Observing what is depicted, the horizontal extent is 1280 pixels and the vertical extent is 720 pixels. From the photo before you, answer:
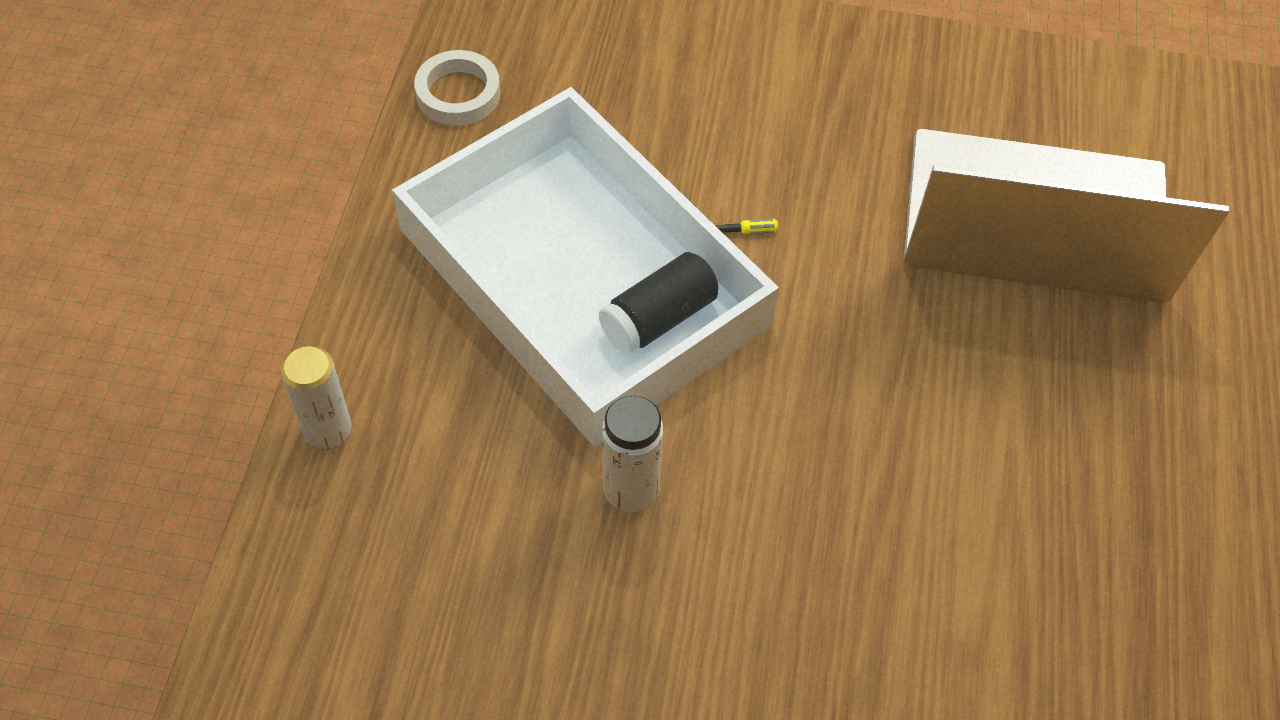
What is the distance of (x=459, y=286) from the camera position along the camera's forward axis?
167.7cm

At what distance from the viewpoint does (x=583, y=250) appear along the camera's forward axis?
1.733m

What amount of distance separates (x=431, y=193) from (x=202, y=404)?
3.511ft

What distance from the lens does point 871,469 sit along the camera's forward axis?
62.38 inches

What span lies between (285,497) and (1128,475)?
2.984 feet

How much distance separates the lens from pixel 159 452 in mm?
2551

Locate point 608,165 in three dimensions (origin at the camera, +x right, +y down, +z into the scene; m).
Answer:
(-0.039, -0.238, 1.783)

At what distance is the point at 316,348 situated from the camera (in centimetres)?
149.7

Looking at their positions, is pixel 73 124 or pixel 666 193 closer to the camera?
pixel 666 193

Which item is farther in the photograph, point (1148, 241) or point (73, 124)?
point (73, 124)

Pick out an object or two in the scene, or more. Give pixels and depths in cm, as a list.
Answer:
- screwdriver (751, 226): 173.9 cm
- laptop (1051, 217): 159.2 cm

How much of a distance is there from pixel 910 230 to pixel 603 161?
15.01 inches

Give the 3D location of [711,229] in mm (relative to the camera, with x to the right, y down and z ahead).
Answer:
(81, -149, 1662)

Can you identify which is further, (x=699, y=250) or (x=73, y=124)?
(x=73, y=124)

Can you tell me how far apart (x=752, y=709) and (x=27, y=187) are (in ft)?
6.735

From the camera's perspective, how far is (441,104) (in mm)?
1824

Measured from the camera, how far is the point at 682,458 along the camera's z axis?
1.588 meters

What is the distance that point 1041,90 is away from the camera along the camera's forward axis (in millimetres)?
1886
